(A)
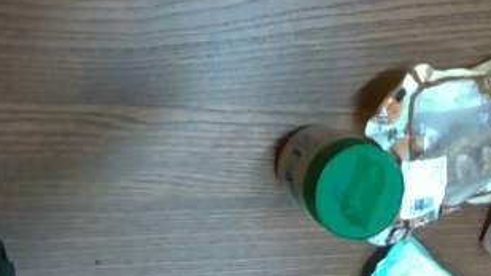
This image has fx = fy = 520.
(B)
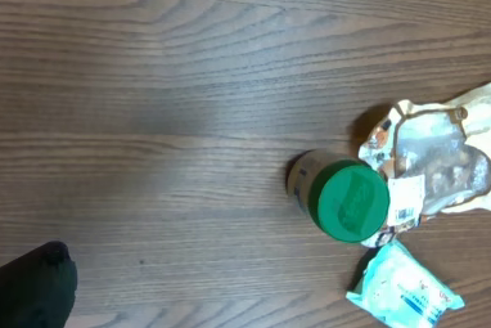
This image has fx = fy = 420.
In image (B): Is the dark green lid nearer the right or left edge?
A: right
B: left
A
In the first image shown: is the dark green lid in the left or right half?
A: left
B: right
B
